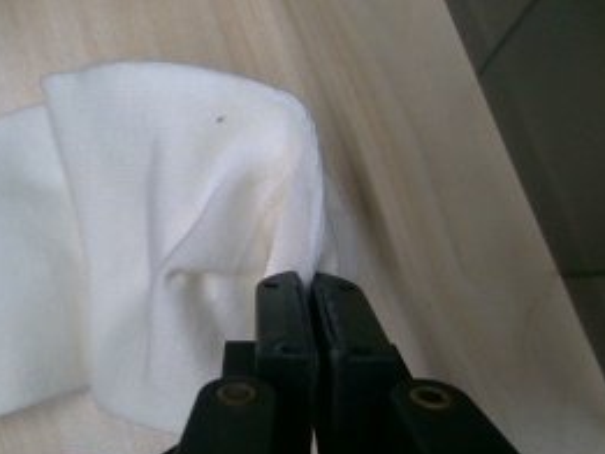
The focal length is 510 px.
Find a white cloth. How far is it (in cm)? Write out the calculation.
Location: (73, 232)
Edge pixels: (80, 386), (86, 71)
Size in pixels = sqrt((86 - 80)**2 + (386 - 71)**2) = 315 px
Physical size ~ 8.1 cm
Depth = focal length * physical size / size in pixels = 510 * 8.1 / 315 = 13.1 cm
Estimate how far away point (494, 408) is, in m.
0.136
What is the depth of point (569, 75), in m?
0.098
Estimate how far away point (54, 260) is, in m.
0.129
